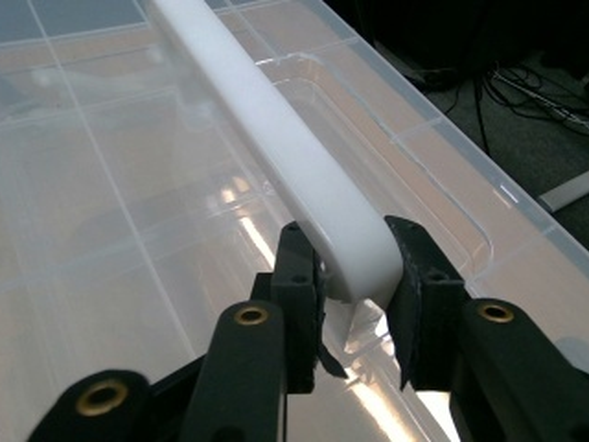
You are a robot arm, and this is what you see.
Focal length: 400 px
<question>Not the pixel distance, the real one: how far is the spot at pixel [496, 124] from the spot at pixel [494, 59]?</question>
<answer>About 1.0ft</answer>
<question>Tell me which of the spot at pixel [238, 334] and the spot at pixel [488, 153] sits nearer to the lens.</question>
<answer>The spot at pixel [238, 334]</answer>
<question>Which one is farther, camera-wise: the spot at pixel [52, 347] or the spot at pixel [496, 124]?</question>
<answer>The spot at pixel [496, 124]</answer>
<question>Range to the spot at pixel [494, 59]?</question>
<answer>About 5.3ft</answer>
